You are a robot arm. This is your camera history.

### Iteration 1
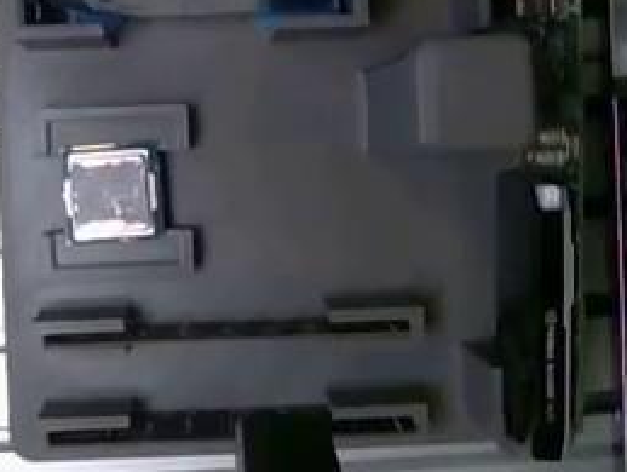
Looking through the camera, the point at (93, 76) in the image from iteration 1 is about 357 mm away.

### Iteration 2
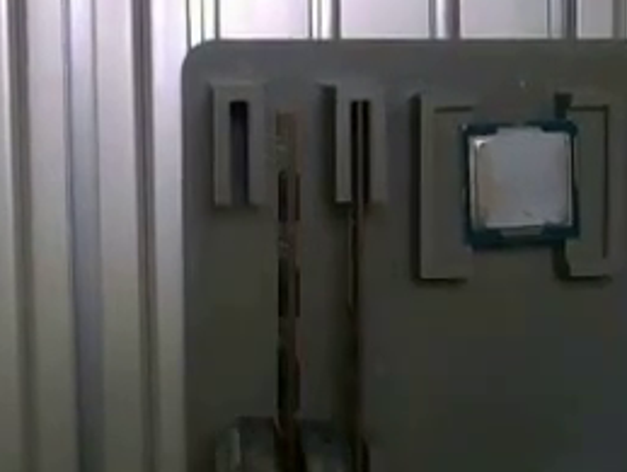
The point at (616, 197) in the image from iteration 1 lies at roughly 382 mm from the camera.
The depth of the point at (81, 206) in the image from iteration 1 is 351 mm.
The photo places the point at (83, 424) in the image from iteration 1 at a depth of 348 mm.
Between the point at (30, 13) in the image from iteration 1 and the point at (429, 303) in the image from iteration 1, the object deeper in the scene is the point at (429, 303) in the image from iteration 1.
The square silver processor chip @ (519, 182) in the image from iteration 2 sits 301 mm from the camera.
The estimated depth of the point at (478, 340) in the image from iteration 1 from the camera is 384 mm.
